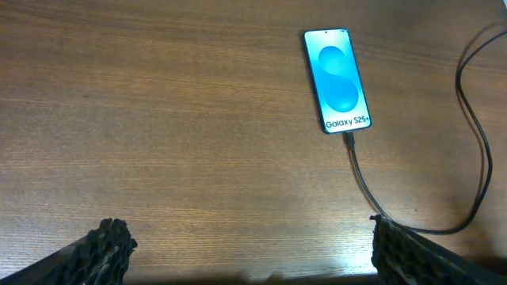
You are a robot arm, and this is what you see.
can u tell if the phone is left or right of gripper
Right.
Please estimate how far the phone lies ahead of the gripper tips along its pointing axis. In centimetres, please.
29.8cm.
